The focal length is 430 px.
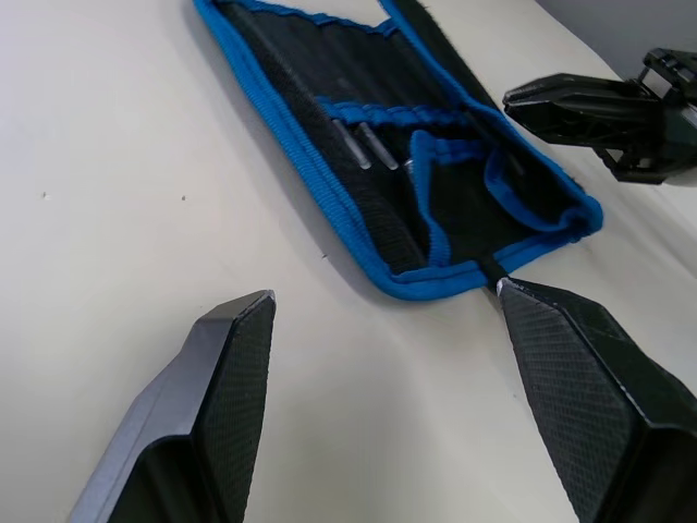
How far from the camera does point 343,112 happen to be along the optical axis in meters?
0.179

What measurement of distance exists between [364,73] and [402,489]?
0.603ft

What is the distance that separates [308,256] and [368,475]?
0.221 ft

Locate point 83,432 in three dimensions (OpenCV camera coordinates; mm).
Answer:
(-53, 34, 85)

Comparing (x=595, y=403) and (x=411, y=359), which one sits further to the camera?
(x=411, y=359)

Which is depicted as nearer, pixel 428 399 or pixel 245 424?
pixel 245 424

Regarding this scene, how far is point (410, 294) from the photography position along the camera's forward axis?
0.140 m

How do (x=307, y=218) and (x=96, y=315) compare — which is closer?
(x=96, y=315)

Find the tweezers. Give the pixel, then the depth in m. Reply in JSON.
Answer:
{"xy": [366, 145], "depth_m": 0.177}

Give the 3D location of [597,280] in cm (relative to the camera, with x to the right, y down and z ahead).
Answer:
(13.0, 1.1, 22.3)

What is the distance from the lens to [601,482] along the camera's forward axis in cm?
6.1

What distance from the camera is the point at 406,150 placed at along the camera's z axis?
7.42 inches

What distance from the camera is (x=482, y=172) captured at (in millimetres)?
214

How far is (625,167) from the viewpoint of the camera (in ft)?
0.744

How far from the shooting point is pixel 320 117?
0.158 meters

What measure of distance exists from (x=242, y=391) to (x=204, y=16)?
0.540 feet

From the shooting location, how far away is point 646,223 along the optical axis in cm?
30.5

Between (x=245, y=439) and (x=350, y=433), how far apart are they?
0.042 metres
